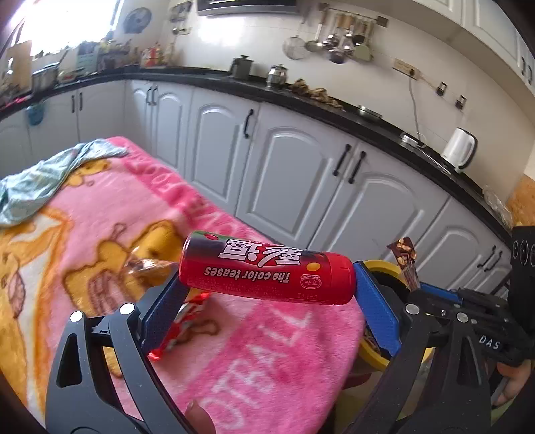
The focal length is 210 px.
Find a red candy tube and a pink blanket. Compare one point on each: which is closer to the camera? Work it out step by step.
Red candy tube: at (266, 272), depth ~ 9.6 cm
Pink blanket: at (261, 367), depth ~ 17.4 cm
Depths: 9.6 < 17.4
Closer to the camera: red candy tube
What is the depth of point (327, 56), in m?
0.924
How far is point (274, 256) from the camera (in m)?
0.101
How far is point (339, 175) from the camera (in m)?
0.701
